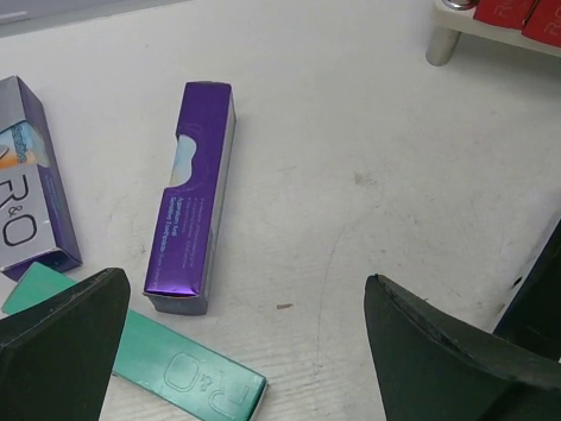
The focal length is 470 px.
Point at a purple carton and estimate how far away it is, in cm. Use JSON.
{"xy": [180, 272], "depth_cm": 32.2}
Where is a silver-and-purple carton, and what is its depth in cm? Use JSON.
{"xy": [23, 194], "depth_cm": 36.5}
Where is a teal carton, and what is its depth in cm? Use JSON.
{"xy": [213, 388], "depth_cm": 28.8}
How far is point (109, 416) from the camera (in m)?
0.329
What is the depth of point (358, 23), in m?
0.477
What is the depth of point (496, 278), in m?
0.355
